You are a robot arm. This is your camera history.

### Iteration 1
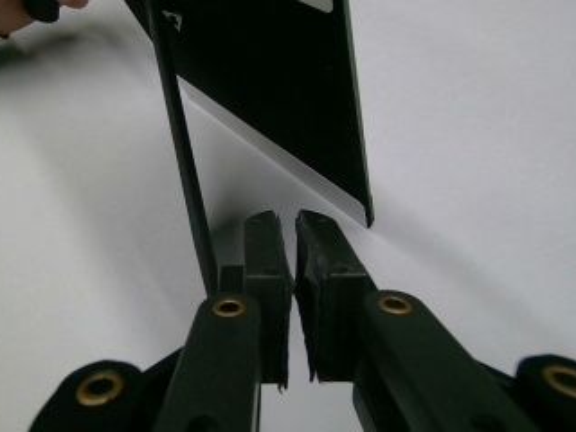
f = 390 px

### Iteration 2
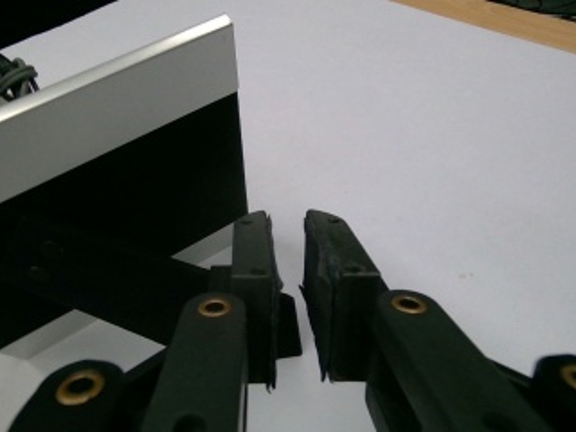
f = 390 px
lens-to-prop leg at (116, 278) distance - 141mm
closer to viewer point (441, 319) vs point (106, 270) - point (441, 319)
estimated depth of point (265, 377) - 77mm
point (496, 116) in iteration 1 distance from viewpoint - 242mm
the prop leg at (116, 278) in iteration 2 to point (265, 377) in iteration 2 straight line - 88mm
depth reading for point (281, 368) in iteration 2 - 208mm
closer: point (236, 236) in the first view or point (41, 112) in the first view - point (236, 236) in the first view
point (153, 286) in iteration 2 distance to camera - 135mm
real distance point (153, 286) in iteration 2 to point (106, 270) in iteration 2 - 21mm
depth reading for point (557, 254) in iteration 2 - 241mm
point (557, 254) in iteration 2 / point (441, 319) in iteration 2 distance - 216mm
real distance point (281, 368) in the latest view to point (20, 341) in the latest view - 144mm
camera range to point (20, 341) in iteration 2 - 202mm
